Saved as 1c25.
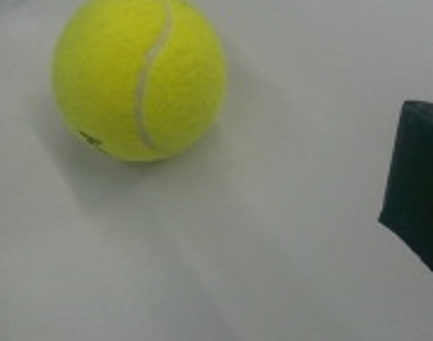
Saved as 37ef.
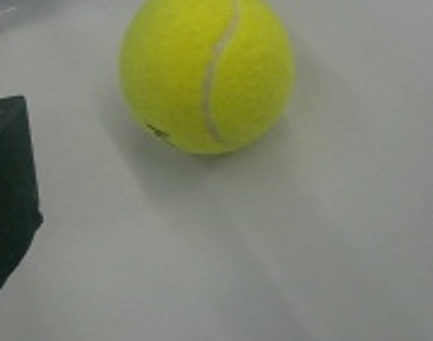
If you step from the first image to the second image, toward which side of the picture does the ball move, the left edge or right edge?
right edge
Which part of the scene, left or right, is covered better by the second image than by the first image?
left
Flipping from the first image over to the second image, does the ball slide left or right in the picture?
right
